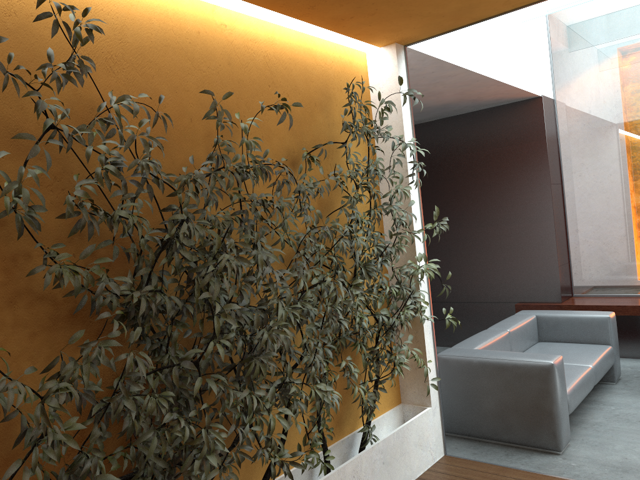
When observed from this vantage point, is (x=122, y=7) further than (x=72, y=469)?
Yes

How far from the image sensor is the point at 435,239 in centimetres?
736

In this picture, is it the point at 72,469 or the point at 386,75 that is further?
the point at 386,75

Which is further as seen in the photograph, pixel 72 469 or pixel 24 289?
pixel 24 289

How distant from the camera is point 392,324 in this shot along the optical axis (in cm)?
351

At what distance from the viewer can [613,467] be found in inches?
143

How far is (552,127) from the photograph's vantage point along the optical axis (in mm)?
6583

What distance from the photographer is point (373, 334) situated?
3895 mm

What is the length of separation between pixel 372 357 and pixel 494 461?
1286mm

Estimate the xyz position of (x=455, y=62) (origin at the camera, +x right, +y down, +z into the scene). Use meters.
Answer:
(1.13, -1.49, 4.64)

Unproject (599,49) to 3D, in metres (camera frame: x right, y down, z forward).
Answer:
(3.22, -2.20, 6.38)

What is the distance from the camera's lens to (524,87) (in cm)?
595

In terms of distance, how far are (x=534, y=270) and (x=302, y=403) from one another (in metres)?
4.75

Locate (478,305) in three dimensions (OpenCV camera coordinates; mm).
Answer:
(2020, 833, 7065)

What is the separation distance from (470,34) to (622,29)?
248 centimetres

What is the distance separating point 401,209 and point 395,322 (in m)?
0.74

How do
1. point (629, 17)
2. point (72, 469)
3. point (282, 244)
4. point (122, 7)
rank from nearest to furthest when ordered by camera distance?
point (72, 469)
point (122, 7)
point (282, 244)
point (629, 17)

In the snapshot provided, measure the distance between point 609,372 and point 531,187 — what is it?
89.6 inches

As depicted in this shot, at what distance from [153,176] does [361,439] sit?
2.24 metres

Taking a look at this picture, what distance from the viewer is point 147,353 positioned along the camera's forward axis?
251cm

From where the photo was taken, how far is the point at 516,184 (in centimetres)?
663

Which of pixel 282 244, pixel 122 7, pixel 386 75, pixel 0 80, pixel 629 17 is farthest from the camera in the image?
pixel 629 17

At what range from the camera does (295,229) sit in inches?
131
